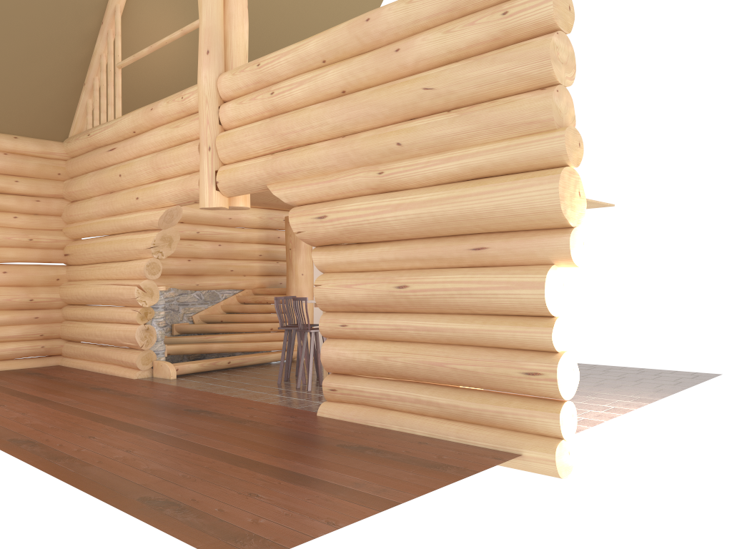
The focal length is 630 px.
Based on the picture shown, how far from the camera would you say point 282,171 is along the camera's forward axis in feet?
25.7

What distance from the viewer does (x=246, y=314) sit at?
12.7m

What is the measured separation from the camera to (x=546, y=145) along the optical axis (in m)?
5.43

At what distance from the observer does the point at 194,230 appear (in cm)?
1253

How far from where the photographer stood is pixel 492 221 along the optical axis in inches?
227

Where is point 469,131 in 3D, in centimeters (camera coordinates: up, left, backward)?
(134, -97, -593)

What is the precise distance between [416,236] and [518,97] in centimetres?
168

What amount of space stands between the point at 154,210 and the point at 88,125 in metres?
3.33

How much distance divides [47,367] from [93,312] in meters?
1.62

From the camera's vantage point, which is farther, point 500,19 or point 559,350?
point 500,19

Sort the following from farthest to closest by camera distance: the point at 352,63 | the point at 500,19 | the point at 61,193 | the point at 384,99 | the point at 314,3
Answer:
the point at 314,3, the point at 61,193, the point at 352,63, the point at 384,99, the point at 500,19

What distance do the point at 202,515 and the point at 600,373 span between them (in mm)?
7830

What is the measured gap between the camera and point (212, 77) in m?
8.88

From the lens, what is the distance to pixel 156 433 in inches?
253

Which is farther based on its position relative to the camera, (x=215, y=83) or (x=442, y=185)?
(x=215, y=83)

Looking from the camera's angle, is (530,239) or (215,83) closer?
(530,239)

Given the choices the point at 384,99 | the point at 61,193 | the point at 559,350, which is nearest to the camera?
the point at 559,350

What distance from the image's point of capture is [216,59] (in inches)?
350

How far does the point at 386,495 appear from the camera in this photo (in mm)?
4444

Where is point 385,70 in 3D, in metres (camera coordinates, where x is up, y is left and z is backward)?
(2.19, -0.21, -6.79)

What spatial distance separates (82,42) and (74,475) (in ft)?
30.3

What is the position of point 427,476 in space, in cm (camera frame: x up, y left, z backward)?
(-155, -47, -486)

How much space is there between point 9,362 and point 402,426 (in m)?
8.90
